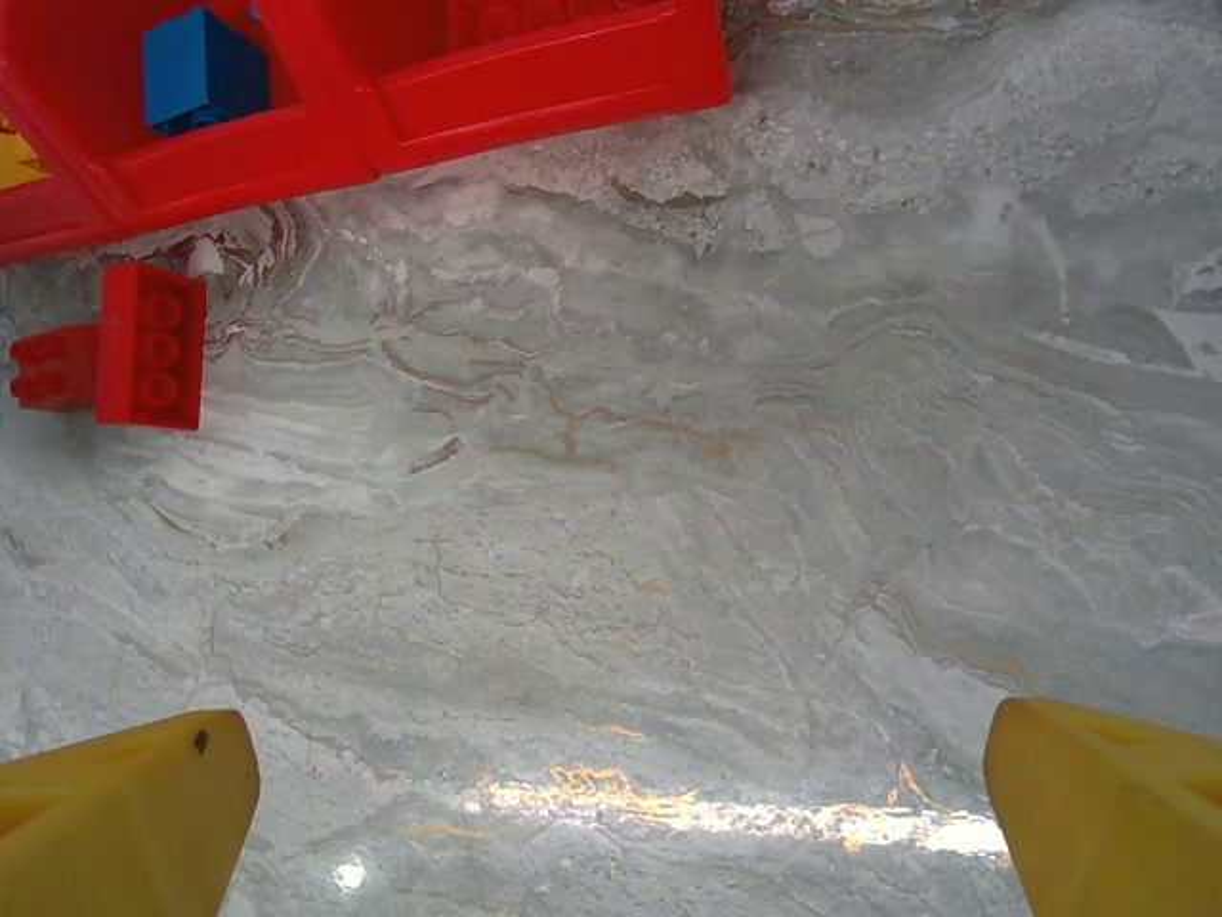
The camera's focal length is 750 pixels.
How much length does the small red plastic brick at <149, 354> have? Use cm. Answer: 6.3 cm
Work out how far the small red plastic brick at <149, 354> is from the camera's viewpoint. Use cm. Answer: 29.2 cm
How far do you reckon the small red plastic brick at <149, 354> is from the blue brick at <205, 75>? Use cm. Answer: 10.8 cm
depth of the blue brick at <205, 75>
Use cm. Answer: 27.5 cm
